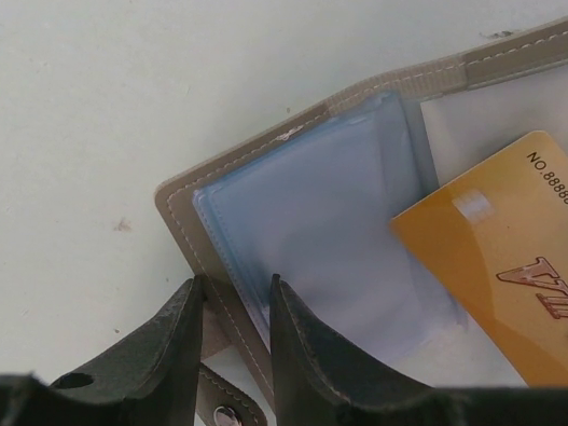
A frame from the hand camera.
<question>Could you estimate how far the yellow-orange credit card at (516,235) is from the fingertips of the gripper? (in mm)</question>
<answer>~84 mm</answer>
